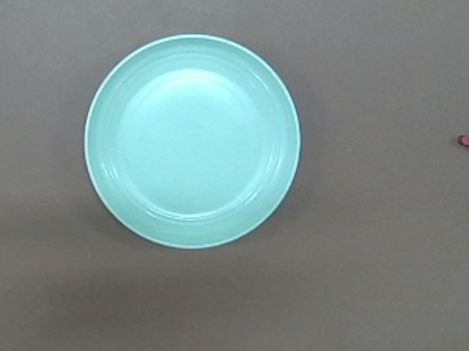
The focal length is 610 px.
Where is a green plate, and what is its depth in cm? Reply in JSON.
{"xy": [192, 126], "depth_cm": 57.8}
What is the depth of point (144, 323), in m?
0.61
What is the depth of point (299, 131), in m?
0.56
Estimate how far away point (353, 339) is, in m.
0.62
